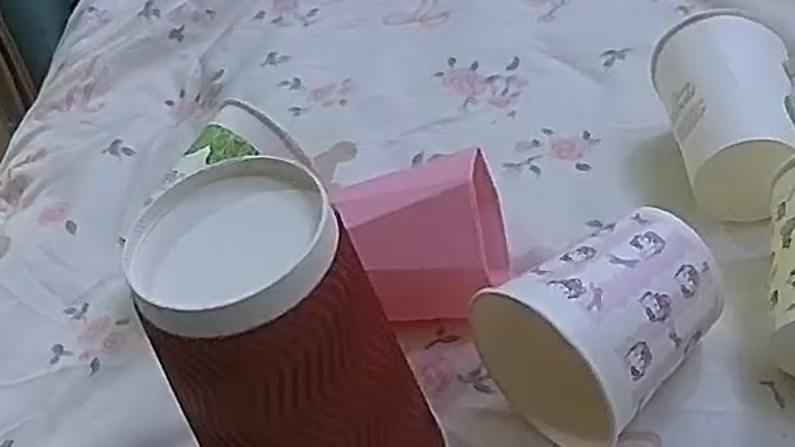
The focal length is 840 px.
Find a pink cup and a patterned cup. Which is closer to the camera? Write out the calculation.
Pink cup: pixel (429, 233), depth ≈ 31.4 cm
Patterned cup: pixel (596, 324), depth ≈ 26.0 cm
Comparison: 26.0 < 31.4
Answer: patterned cup
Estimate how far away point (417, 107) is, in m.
0.464
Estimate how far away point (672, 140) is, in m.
0.412
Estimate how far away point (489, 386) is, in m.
0.325
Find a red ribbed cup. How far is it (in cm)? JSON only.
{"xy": [288, 371], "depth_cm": 21.6}
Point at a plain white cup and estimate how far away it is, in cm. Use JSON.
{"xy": [726, 130], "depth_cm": 33.7}
